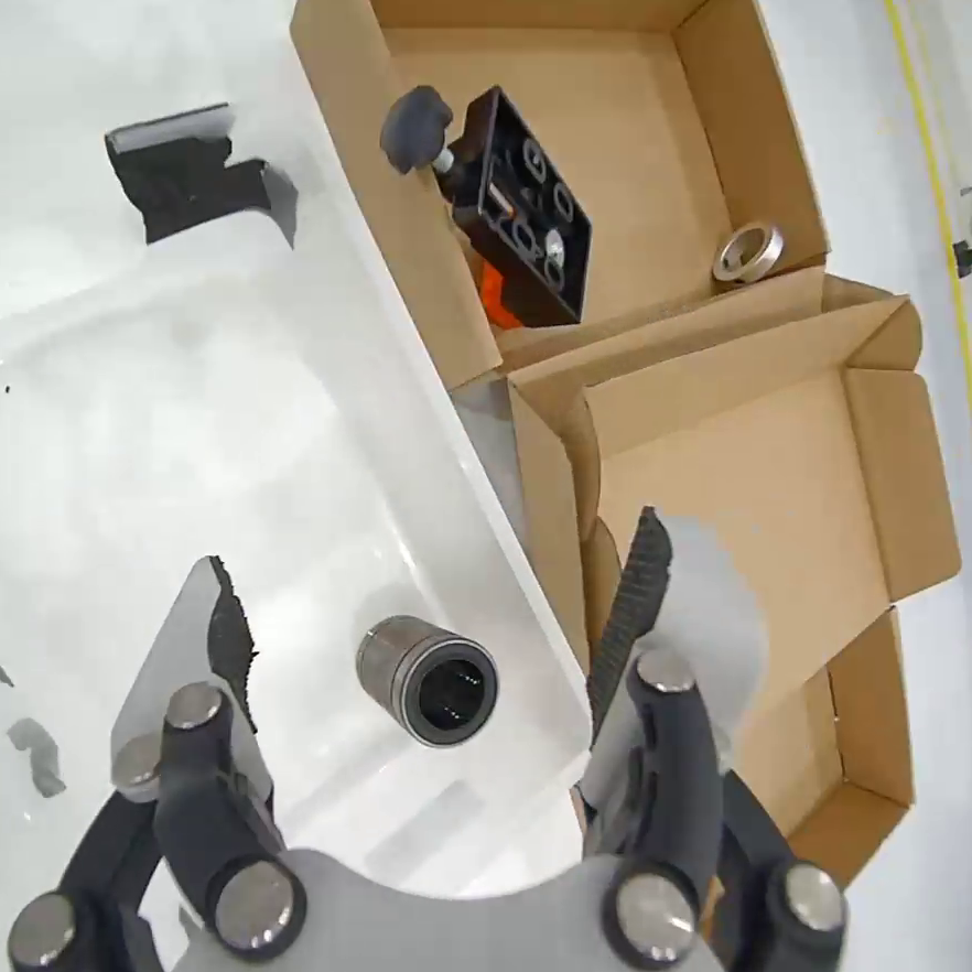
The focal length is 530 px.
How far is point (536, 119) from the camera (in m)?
0.326
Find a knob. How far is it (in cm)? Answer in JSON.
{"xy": [520, 223], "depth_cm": 25.1}
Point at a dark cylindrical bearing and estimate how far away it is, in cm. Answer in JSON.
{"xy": [427, 679], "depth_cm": 24.0}
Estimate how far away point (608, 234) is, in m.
0.356
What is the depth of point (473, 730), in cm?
24.3
